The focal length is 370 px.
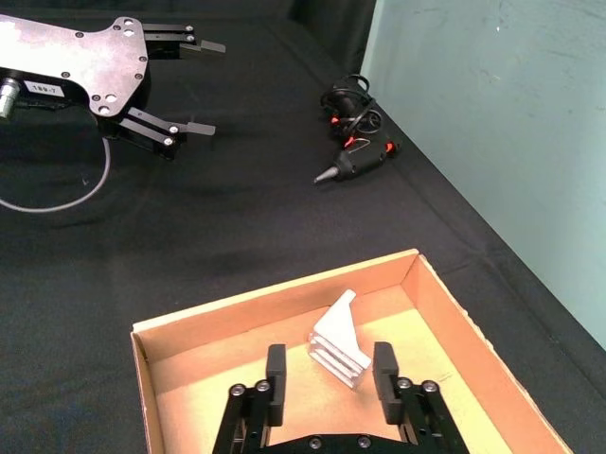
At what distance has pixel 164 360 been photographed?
23.4 centimetres

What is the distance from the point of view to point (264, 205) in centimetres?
34.3

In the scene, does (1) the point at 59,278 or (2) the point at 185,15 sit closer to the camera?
(1) the point at 59,278

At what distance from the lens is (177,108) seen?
16.73 inches

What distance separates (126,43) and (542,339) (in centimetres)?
37.9

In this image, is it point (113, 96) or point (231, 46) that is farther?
point (231, 46)

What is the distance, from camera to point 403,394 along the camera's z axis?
0.132 meters

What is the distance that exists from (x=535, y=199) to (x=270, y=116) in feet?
1.509

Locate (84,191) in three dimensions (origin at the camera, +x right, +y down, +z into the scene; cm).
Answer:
(-18.6, -3.1, 31.6)

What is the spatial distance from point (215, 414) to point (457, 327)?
0.552 ft

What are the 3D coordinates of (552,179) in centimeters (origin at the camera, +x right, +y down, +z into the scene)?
(39.1, -7.6, 57.7)

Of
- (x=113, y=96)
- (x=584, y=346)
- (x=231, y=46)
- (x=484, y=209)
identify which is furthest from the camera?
(x=484, y=209)

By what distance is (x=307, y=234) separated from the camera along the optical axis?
32.9 cm

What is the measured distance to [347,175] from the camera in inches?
14.86

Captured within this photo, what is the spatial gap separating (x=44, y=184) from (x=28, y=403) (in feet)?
0.606

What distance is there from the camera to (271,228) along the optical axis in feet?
1.068

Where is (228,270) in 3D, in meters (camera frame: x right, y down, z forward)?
(-0.057, 0.033, 0.290)

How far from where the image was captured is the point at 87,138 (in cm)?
36.2

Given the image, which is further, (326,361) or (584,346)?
(584,346)

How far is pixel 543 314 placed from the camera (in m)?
0.307

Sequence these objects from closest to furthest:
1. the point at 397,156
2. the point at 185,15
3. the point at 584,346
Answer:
the point at 584,346 → the point at 397,156 → the point at 185,15

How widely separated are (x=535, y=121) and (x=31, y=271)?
678 mm

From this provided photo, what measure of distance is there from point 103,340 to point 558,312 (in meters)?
0.349
